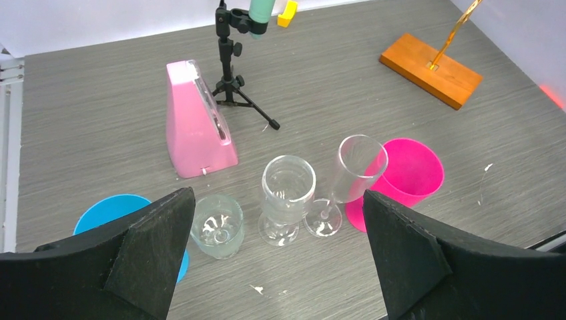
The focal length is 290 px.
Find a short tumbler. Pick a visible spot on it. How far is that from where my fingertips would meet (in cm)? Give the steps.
Where the fingertips would meet: at (276, 196), depth: about 14.9 cm
Short tumbler: at (217, 230), depth: about 39.9 cm
Ahead = object depth - fingertip depth = 39.9 - 14.9 = 25.0 cm
Right of the fingertips: about -8.8 cm
Down from the fingertips: about 7.8 cm
Total distance = sqrt(ahead^2 + right^2 + down^2) = sqrt(25.0^2 + (-8.8)^2 + 7.8^2) = 27.6 cm
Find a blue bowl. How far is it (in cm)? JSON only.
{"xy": [119, 205], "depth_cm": 31.6}
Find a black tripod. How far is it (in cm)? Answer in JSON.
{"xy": [232, 18], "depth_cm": 40.8}
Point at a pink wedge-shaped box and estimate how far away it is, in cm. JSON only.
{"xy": [201, 147], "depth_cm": 44.6}
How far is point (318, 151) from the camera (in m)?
0.549
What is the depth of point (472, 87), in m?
0.643
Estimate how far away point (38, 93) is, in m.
0.561
